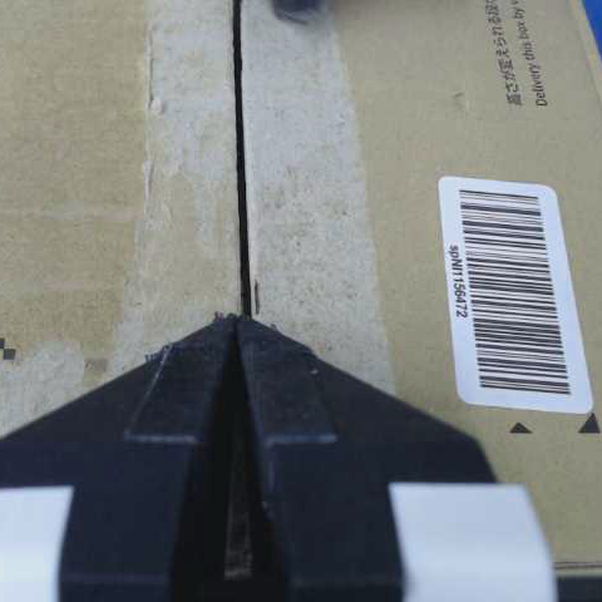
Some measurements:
The span of the white barcode label from edge to edge is 3 cm.
The white barcode label sits 18 cm from the camera.
